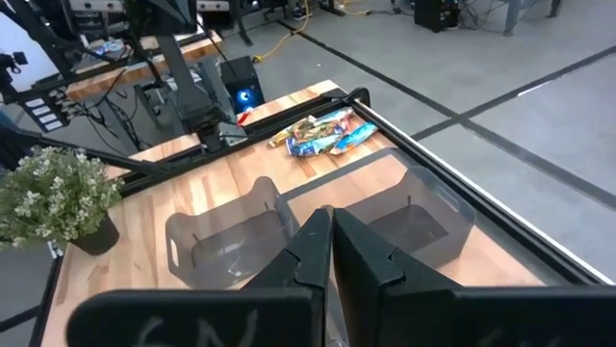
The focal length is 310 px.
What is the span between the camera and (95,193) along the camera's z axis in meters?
0.528

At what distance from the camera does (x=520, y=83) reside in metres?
2.291

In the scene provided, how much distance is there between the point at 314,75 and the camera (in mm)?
3082

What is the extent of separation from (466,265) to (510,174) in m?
1.479

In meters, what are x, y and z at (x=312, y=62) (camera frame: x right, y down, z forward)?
(0.061, -1.164, 3.344)

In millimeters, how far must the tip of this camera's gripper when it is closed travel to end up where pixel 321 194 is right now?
514

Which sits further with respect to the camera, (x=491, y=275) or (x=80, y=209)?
(x=80, y=209)

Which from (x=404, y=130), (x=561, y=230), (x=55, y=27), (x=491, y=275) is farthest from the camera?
(x=404, y=130)

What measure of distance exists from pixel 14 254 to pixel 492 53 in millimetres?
3816

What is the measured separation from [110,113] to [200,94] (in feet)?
3.918

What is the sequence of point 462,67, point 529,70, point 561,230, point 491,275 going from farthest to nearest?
1. point 462,67
2. point 529,70
3. point 561,230
4. point 491,275

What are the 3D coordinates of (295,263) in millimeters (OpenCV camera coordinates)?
(-2, 20, 68)

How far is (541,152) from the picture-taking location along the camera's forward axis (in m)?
1.737

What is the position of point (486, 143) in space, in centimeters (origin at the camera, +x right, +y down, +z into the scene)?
(108.0, -17.1, 187.6)

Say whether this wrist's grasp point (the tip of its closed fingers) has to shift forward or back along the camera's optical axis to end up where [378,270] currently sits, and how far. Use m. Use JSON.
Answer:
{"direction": "back", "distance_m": 0.043}

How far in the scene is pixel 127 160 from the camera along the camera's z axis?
2.307 feet

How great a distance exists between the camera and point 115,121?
1632 millimetres

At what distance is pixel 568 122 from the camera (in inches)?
74.03

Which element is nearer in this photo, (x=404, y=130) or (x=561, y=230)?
(x=561, y=230)

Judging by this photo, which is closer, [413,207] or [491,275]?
[491,275]

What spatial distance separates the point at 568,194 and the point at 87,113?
241.7cm

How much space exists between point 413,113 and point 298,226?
194.1 centimetres

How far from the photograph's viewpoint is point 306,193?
0.631 m

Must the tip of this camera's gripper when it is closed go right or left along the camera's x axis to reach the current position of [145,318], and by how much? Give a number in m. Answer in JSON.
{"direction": "left", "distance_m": 0.028}

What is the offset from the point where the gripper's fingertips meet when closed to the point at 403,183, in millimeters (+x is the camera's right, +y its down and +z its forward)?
(153, 1, 419)

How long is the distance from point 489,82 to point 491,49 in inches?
23.84

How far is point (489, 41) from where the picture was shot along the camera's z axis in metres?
2.886
